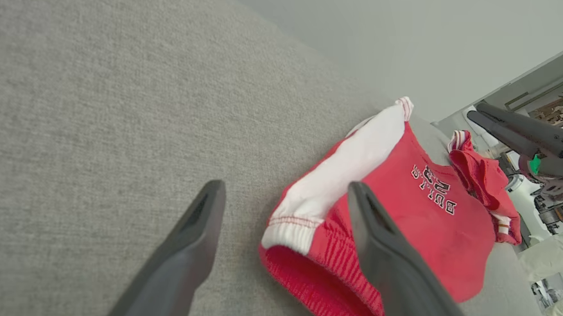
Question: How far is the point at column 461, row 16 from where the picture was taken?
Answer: Its depth is about 75.8 cm.

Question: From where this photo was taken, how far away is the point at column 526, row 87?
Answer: Close to 395.6 cm.

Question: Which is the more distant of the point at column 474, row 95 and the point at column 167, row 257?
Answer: The point at column 474, row 95 is farther.

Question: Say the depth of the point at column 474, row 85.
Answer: The camera is 102.2 cm from the point at column 474, row 85.

